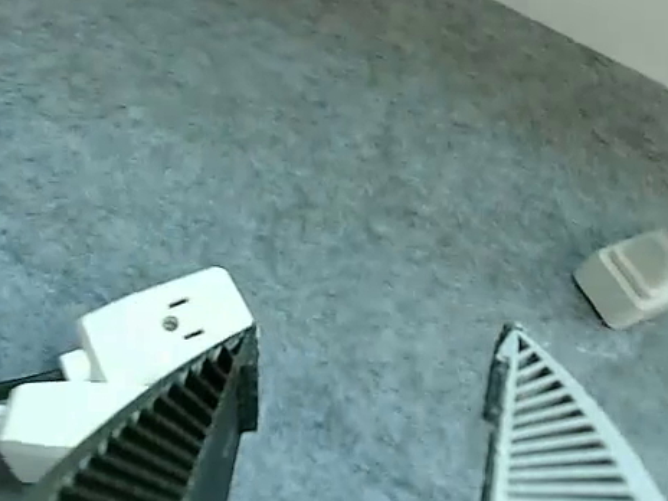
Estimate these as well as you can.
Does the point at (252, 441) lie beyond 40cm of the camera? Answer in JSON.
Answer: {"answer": false}
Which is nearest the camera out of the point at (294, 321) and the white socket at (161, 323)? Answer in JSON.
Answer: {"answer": "white socket at (161, 323)"}
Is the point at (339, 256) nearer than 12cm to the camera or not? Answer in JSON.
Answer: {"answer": false}
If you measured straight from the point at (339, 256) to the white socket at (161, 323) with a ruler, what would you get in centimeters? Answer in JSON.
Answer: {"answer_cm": 8.3}
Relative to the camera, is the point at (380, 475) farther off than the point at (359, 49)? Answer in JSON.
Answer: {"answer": false}
